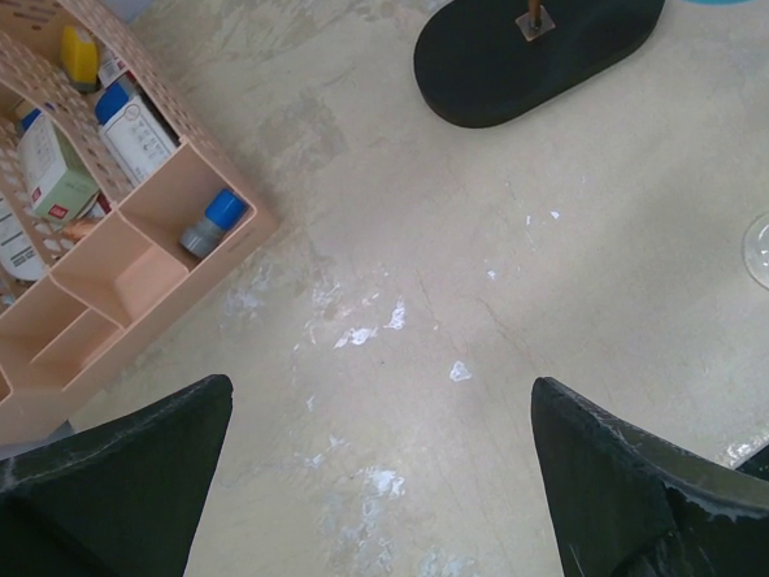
* **forward distance from the gripper tips along the gripper's axis to the peach plastic slotted organizer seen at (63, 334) (centimeters):** 20
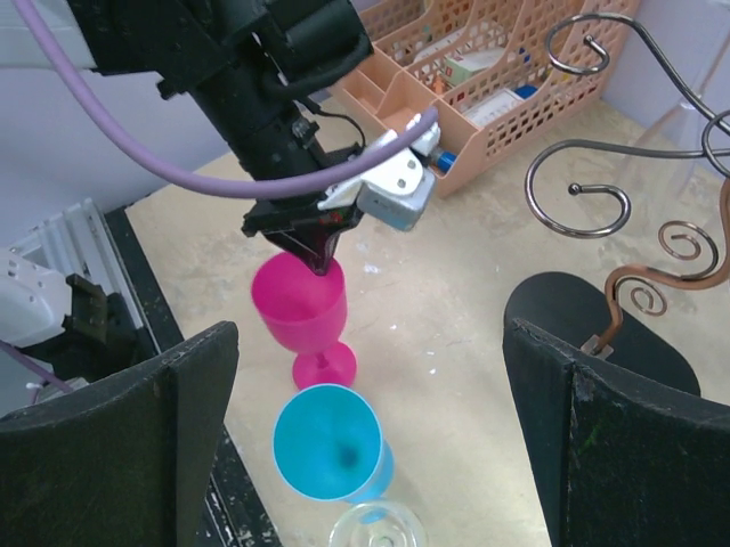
* **forward distance from the gripper tips along the gripper's axis to the pink cup (centimeters):** 17
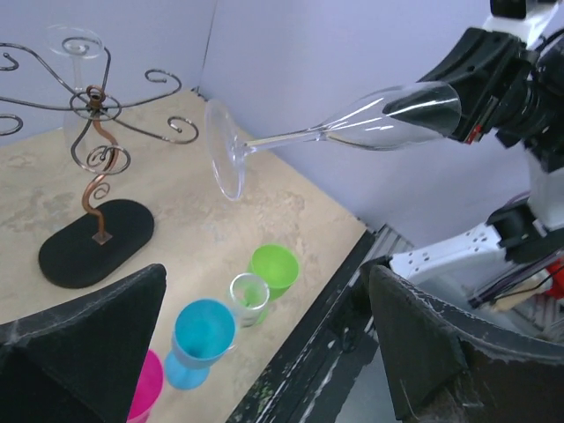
* **forward distance from the gripper tips along the gripper's axis to the pink cup (centimeters):** 5
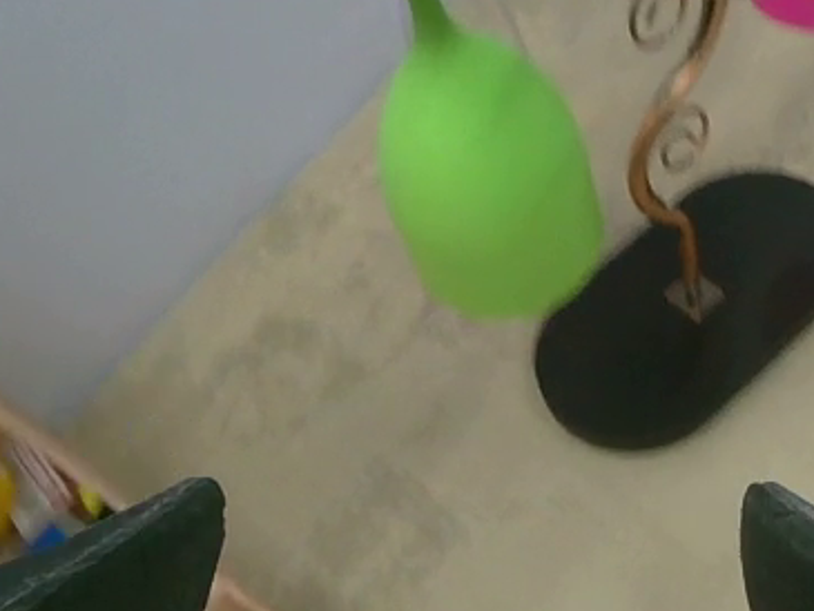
* **forward distance from the gripper tips along the gripper's axis to the stem seen at (433, 21) (centimeters):** 17
